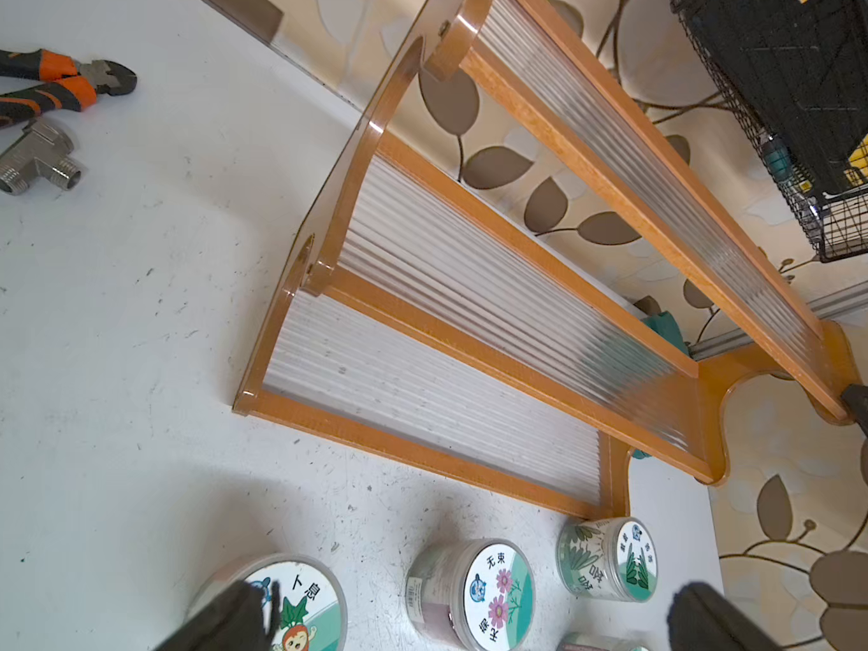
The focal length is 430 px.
To land the fingertips on the metal tee fitting @ x=32, y=158, translate the gripper 31.0 centimetres to the left, 7.2 centimetres up and 26.7 centimetres forward.
